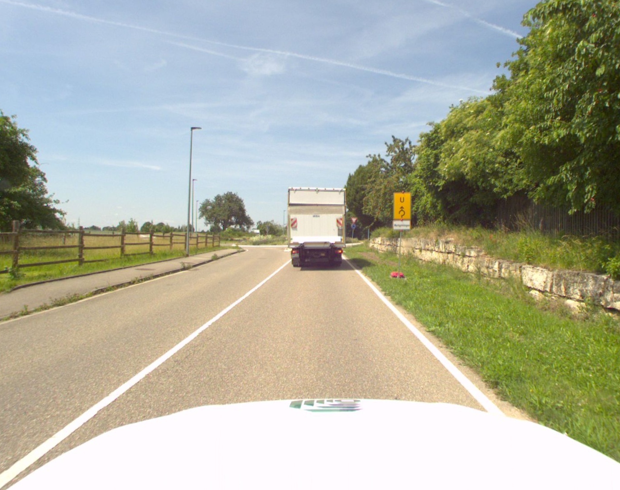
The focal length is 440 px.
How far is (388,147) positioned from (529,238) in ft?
55.2

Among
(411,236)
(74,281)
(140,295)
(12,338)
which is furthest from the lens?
(411,236)

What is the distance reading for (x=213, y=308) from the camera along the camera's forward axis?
9489 millimetres

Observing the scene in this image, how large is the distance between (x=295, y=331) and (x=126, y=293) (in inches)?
261

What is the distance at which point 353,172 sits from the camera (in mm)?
54054

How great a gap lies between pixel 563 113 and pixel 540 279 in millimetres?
3570

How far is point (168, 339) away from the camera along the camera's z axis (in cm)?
670

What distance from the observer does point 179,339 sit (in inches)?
266

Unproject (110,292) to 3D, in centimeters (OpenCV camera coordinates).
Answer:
(-536, 126, 1197)

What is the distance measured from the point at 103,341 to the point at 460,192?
16.0 meters

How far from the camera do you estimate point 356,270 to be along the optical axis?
19.6 meters

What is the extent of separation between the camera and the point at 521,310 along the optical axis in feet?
28.5

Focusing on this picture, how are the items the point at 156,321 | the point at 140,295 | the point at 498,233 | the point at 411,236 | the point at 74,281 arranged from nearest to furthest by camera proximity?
1. the point at 156,321
2. the point at 140,295
3. the point at 74,281
4. the point at 498,233
5. the point at 411,236

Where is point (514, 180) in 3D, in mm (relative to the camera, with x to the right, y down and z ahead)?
(6765, -2114, 14175)

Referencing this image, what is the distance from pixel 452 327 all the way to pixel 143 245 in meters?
19.7

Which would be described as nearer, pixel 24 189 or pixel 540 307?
pixel 540 307

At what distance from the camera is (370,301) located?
10388 mm

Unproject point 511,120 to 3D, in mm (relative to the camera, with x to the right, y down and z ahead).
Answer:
(4634, -2813, 9819)

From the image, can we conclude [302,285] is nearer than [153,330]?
No

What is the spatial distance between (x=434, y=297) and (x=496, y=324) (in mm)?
2592

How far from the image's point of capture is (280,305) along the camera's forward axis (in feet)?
32.4

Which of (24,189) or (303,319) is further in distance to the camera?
(24,189)

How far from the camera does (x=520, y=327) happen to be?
723 centimetres
